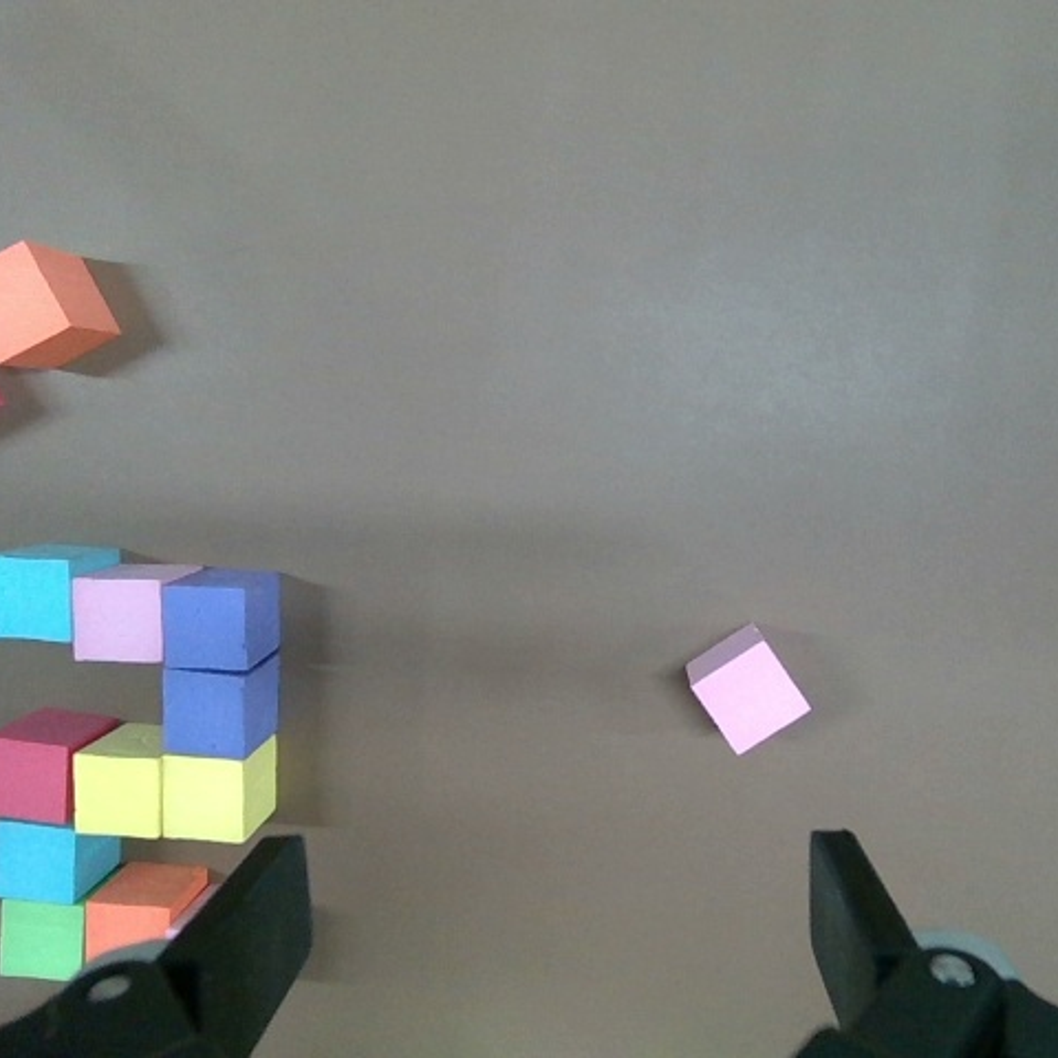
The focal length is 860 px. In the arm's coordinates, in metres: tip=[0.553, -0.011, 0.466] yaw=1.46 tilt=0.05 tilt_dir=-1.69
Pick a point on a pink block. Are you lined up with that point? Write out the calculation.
Pink block: pixel (741, 684)
Spot straight below the gripper: (627, 540)
Offset right in the image ≈ 0.079 m
Offset up in the image ≈ -0.091 m
Image right, in the arm's axes = (cos(yaw), sin(yaw)) = (cos(1.46), sin(1.46)) = (0.111, 0.994)
Image up, in the arm's axes = (-sin(yaw), cos(yaw)) = (-0.994, 0.111)
Move = offset right · image right + offset up · image up = 0.079 · (0.111, 0.994) + (-0.091) · (-0.994, 0.111) = (0.099, 0.068) m
New position = tip + move = (0.553, -0.011) + (0.099, 0.068) = (0.652, 0.057) m
Distance to move = √(0.099² + 0.068²) = 0.120 m
Lined up (within 0.02 m)? 0.120 ≥ 0.02, so no
